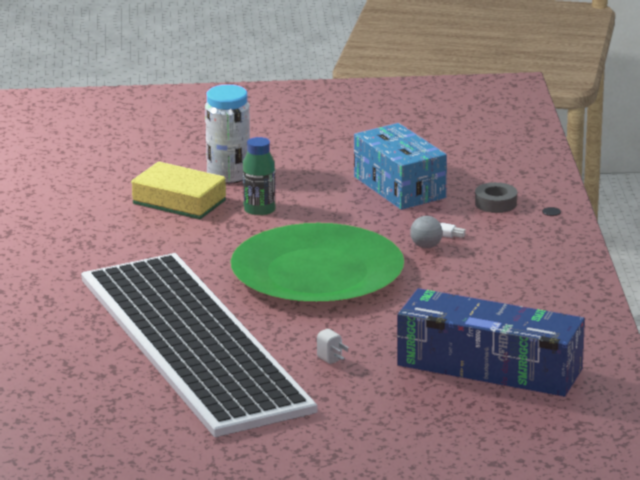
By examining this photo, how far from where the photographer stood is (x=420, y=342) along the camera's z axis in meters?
3.154

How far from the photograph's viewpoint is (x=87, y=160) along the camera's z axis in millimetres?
3716

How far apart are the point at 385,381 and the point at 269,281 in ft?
0.940

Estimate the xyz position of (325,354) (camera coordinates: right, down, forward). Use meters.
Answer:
(0.007, 0.138, 3.179)

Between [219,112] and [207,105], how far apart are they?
0.028 m

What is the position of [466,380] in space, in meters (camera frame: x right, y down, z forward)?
(0.174, 0.167, 3.149)

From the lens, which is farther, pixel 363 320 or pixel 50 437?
pixel 363 320

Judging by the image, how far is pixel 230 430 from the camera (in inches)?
119.52

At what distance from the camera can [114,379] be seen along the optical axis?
3156mm

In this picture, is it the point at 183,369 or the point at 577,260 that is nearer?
the point at 183,369

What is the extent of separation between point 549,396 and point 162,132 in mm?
914

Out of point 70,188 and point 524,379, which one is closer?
point 524,379

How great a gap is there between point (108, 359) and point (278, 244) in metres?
0.353

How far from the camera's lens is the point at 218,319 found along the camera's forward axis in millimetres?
3257

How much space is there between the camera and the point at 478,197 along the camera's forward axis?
356.2 cm

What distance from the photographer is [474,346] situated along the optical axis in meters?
3.128

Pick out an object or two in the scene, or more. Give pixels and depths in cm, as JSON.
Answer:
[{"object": "plug", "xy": [452, 231], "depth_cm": 348.5}, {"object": "box", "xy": [400, 166], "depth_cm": 354.0}]

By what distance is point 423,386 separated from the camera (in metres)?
3.136
